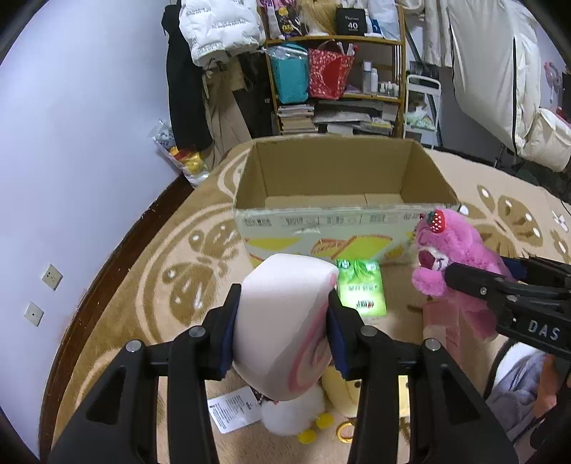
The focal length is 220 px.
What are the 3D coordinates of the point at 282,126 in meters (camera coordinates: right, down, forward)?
(-0.002, -0.584, 1.106)

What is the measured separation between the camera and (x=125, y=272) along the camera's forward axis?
3.031 ft

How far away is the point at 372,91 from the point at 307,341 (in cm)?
126.8

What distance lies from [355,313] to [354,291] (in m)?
0.143

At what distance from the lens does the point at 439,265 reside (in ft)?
0.445

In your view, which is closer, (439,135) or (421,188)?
(421,188)

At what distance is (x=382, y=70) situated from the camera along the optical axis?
913mm

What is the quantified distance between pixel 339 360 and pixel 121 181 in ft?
3.854

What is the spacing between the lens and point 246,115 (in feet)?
3.479

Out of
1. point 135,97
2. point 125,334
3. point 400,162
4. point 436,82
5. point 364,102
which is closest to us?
point 125,334

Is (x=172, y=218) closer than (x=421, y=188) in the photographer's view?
No

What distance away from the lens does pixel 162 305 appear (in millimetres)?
271

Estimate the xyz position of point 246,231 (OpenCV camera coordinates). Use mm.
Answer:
(-36, -1, 222)

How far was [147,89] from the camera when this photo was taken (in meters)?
0.814

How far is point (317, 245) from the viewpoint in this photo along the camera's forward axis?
236mm

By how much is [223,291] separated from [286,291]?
19.5 cm

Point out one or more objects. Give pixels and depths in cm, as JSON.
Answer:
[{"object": "cluttered shelf", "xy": [335, 82], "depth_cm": 83.4}, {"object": "green packet", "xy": [362, 289], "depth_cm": 22.1}, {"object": "open cardboard box", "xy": [343, 214], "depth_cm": 19.5}, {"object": "pale pink roll-cake cushion", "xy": [286, 314], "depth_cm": 8.7}]

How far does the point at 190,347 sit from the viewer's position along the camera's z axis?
2.55 inches
